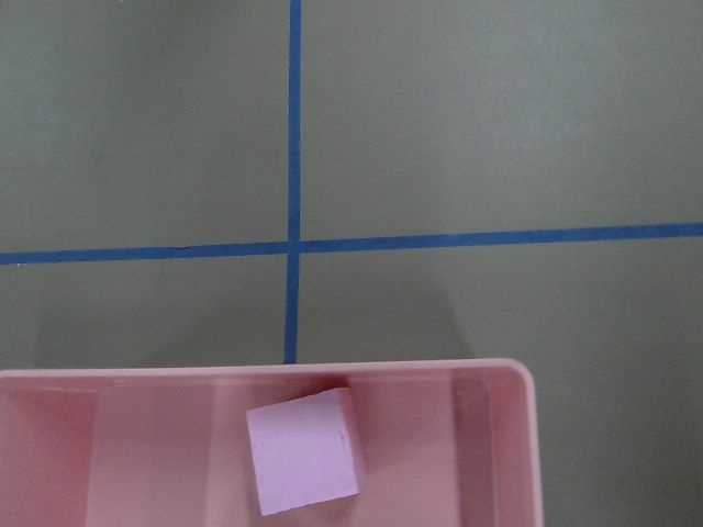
From where this photo was taken, how far away is the point at (275, 182)? Use mm. Roughly is fine. roughly 424 millimetres
What is the distance between the camera and the point at (101, 328)? Use mm. Roughly is fine. roughly 419 millimetres
So how far away from us is the point at (298, 134) in this picture? Use mm. Roughly is fine. roughly 431 millimetres
What distance is the point at (357, 26) from the camera at? Use mm. Roughly is fine. roughly 443 millimetres
